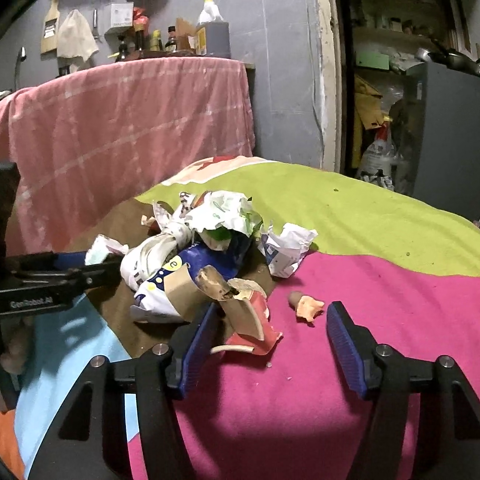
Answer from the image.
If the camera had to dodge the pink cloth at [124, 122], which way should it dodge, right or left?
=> right
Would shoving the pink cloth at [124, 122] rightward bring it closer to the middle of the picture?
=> yes
